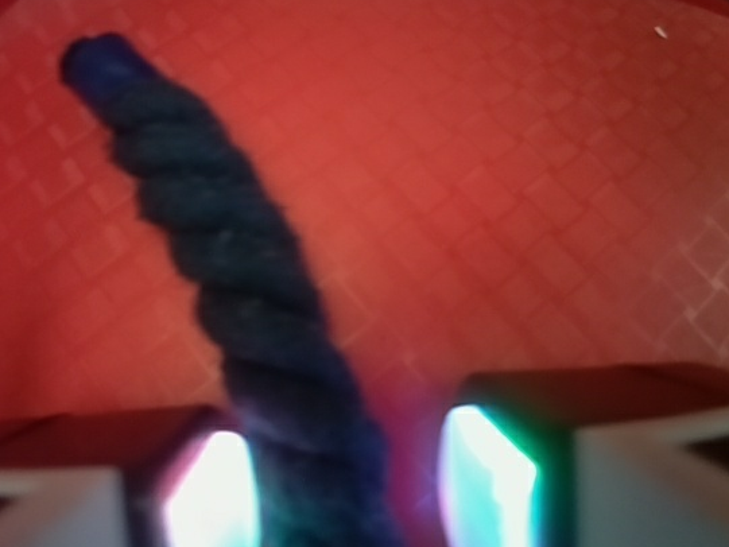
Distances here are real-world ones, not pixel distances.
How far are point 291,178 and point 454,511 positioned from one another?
0.059 meters

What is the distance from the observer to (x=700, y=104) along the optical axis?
0.087m

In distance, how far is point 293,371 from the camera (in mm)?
66

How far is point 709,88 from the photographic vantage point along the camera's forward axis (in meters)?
0.088

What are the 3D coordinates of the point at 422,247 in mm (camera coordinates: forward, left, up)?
(75, -10, 4)

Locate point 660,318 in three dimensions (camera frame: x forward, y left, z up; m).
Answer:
(0.075, -0.050, -0.008)

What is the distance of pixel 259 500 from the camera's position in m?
0.063

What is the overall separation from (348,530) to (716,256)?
0.258 feet

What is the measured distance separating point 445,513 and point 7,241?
84 mm

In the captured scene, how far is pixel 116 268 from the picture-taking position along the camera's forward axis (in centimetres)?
7.1

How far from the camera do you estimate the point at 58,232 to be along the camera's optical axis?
72mm

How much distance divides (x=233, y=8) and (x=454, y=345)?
0.252ft

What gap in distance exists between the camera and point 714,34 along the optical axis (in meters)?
0.093

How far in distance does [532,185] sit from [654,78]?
3.8 cm

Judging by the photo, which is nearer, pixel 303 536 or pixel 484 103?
pixel 303 536

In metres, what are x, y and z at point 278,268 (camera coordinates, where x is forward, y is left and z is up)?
(0.071, 0.014, 0.001)

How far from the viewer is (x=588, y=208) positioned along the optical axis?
0.079m

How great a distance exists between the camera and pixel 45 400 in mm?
65
